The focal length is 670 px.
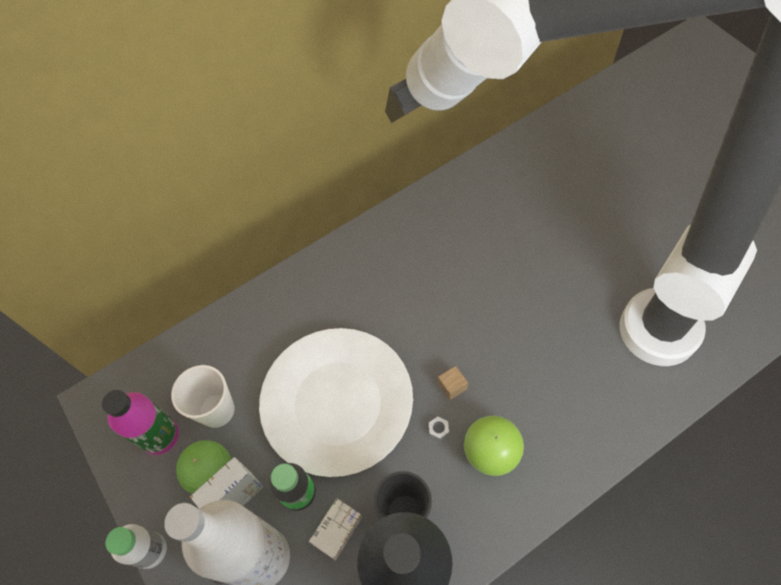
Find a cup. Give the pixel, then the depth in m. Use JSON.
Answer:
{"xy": [203, 396], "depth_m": 0.929}

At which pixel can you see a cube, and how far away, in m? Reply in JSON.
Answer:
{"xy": [452, 382], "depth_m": 0.903}

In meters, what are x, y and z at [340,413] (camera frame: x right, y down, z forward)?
(-0.069, 0.167, 0.918)

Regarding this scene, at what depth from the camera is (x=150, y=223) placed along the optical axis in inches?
40.73

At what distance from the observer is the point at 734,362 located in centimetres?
92.7

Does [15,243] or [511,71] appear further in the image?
[15,243]

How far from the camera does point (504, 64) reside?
1.929 feet

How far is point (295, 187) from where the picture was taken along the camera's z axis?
1.18 meters

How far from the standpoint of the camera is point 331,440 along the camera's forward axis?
2.958 feet

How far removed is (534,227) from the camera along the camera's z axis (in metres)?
1.04

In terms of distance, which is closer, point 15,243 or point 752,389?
point 15,243

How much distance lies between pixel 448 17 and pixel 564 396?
0.54 meters

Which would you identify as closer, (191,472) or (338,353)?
(191,472)

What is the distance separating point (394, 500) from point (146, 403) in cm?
33.7

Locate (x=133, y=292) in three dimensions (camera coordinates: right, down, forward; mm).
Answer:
(-439, 1, 1134)

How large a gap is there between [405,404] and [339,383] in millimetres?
101

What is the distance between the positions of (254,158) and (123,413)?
461 mm

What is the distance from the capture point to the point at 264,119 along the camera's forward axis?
1.01 meters

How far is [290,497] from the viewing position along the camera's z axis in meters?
0.80
